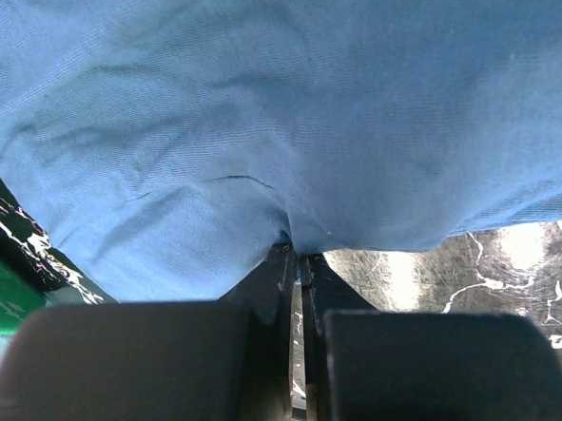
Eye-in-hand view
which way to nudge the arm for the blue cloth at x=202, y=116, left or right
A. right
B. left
B. left
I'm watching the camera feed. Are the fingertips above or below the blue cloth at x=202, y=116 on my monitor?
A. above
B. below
B. below
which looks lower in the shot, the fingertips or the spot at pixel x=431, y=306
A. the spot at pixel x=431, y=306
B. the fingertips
A. the spot at pixel x=431, y=306
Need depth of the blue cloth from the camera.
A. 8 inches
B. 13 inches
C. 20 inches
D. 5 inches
D. 5 inches
